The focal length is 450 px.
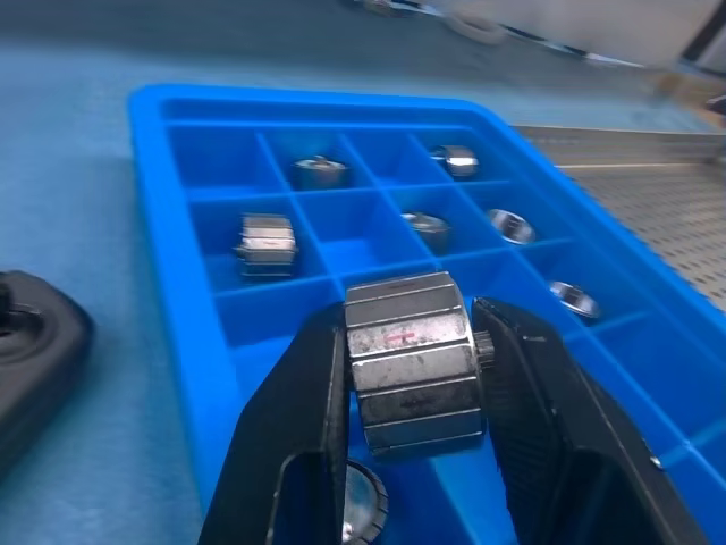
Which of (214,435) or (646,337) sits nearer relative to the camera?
(214,435)

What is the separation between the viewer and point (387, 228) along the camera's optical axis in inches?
9.10

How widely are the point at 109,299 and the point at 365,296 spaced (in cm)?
14.2

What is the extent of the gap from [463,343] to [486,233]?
0.170m

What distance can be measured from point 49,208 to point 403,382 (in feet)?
0.700

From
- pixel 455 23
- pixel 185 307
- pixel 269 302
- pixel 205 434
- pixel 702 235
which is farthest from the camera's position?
pixel 455 23

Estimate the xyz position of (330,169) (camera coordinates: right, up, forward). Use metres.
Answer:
(-0.017, 0.058, 0.247)

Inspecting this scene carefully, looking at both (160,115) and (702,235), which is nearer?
(160,115)

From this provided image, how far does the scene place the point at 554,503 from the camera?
2.41 inches

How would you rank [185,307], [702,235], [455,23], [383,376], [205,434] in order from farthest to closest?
[455,23] → [702,235] → [185,307] → [205,434] → [383,376]

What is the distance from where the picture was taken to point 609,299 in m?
0.234

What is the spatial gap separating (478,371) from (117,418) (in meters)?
0.132

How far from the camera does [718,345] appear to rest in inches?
7.69

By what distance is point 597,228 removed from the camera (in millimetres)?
240

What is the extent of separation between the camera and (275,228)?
19.5 centimetres

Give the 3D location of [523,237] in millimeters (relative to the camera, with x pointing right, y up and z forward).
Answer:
(94, 21, 259)

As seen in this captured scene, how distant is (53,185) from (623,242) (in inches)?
11.53

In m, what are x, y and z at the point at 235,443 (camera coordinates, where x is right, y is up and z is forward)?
(-0.017, -0.023, 0.061)

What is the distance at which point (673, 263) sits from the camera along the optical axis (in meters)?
0.347

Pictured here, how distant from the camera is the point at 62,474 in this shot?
0.136 metres

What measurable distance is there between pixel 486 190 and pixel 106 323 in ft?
0.707

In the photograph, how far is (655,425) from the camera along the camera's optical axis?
172 millimetres
